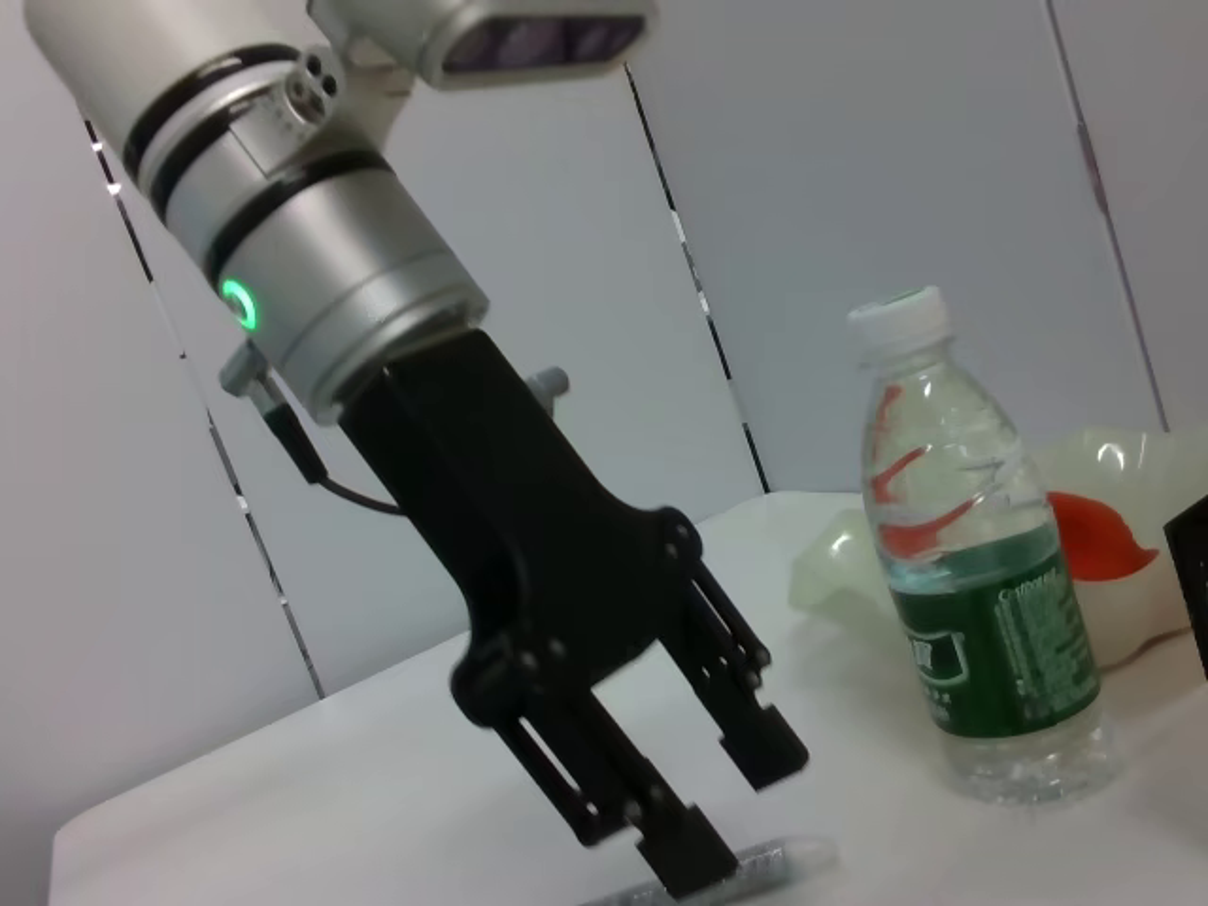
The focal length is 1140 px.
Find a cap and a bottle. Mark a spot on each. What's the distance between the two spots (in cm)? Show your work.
Cap: at (903, 325), depth ≈ 37.2 cm
Bottle: at (963, 523), depth ≈ 37.4 cm
Difference across the image ≈ 6.8 cm
Depth difference = 37.4 − 37.2 = 0.2 cm
Distance = √(difference across the image² + depth difference²) = √(6.8² + 0.2²) = 6.8 cm
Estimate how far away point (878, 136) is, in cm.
71.9
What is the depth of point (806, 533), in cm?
81.4
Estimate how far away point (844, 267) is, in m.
0.790
